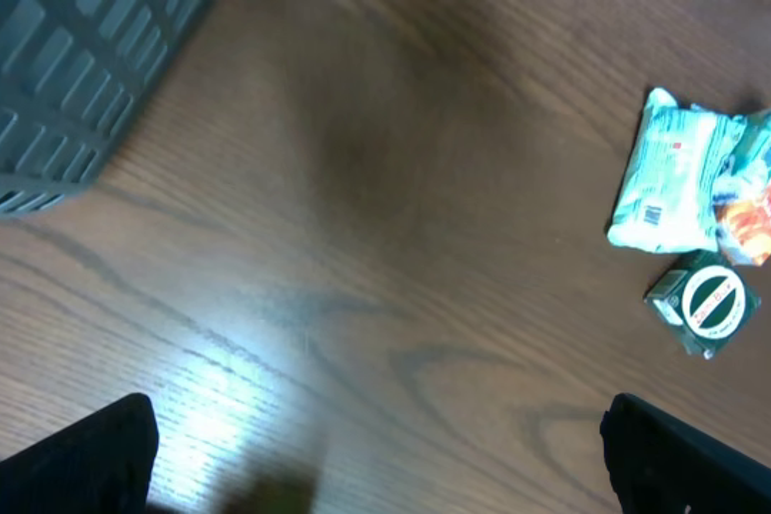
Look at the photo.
**Question:** The small barcode located at (653, 212) is how far from the camera? I need it in millimetres. A rough figure will do.
**Answer:** 344 mm

**Question:** How much approach distance remains between the fingertips and the round logo? I need it in millimetres. A rough figure will do.
**Answer:** 233 mm

**Question:** Tell me whether the small barcode located at (653, 212) is left or right of the end effector.
**Answer:** right

**Question:** Left/right offset of the round logo with respect to the end effector? I need it in millimetres. A rough figure will do.
**Answer:** right by 260 mm

